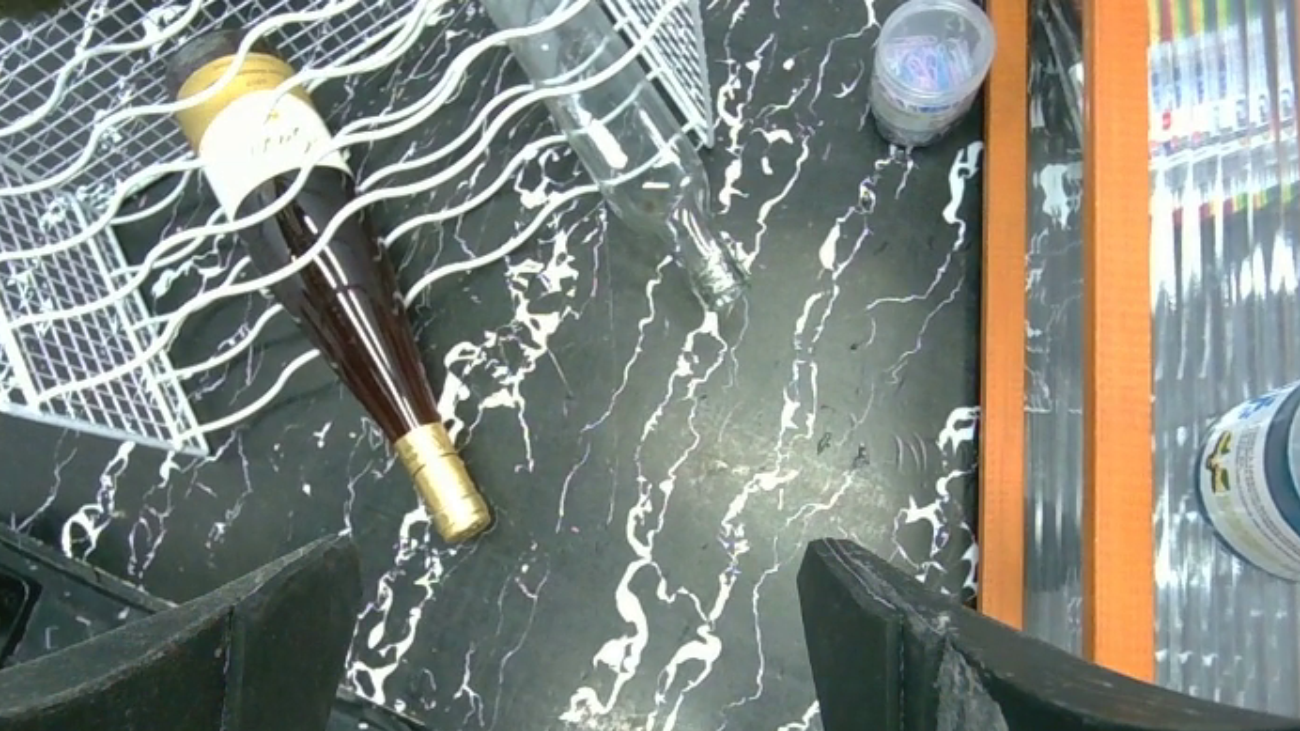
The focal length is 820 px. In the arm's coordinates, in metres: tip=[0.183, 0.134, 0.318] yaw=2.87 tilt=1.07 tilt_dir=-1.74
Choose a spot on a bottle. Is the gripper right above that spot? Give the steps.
Bottle: at (254, 136)
Going straight down, the gripper lands at: (705, 596)
Error right in the image ≈ -0.233 m
Error up in the image ≈ 0.251 m
Image right, in the arm's axes = (cos(yaw), sin(yaw)) = (cos(2.87), sin(2.87)) = (-0.963, 0.268)
Image up, in the arm's axes = (-sin(yaw), cos(yaw)) = (-0.268, -0.963)
Move = error right × image right + error up × image up = -0.233 × (-0.963, 0.268) + 0.251 × (-0.268, -0.963) = (0.157, -0.304) m
New position = tip + move = (0.183, 0.134) + (0.157, -0.304) = (0.340, -0.170) m
Length of the move = √(0.157² + (-0.304)²) = 0.342 m
Lined up (within 0.02 m)? 0.342 ≥ 0.02, so no
